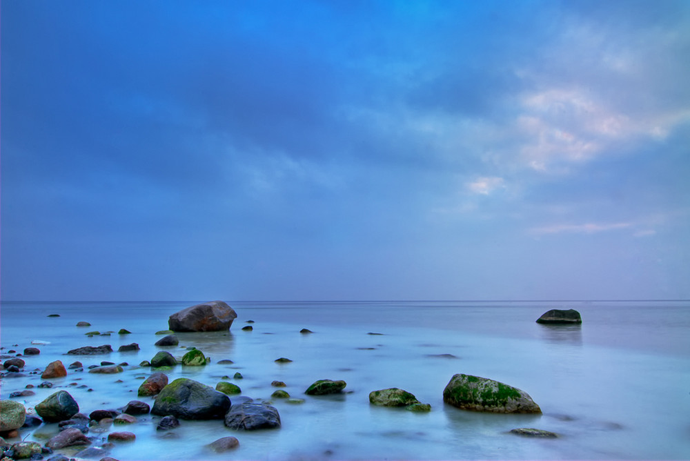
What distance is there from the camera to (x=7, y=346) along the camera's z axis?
18.4m

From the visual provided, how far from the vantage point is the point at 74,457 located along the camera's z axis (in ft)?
15.8

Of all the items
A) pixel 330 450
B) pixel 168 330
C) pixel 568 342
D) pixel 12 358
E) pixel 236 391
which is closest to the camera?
pixel 330 450

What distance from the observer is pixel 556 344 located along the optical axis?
61.9ft

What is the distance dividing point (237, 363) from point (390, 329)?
16722 mm

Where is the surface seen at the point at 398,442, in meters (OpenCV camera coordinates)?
(0.67, 2.64, 5.66)

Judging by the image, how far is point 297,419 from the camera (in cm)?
664

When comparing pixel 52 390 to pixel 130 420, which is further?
pixel 52 390

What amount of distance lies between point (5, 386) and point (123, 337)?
13596 mm

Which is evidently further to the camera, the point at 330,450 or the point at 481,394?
the point at 481,394

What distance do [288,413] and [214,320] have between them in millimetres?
18360

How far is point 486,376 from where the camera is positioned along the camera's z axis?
10.9 metres

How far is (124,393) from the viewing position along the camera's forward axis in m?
8.20

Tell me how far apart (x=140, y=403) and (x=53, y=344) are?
14944 mm

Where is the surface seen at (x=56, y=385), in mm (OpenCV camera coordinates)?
(-5750, 3092, 9070)

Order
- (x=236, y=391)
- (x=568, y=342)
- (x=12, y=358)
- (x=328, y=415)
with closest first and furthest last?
1. (x=328, y=415)
2. (x=236, y=391)
3. (x=12, y=358)
4. (x=568, y=342)

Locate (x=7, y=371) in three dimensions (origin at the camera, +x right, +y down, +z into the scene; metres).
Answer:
(-8.17, 3.42, 11.02)

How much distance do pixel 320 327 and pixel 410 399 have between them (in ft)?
76.7

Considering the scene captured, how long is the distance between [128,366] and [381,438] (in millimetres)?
8514

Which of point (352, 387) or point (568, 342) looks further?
point (568, 342)

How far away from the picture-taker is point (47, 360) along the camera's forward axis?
43.9 ft

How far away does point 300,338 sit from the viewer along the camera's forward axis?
21.5m

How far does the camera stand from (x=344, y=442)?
568cm
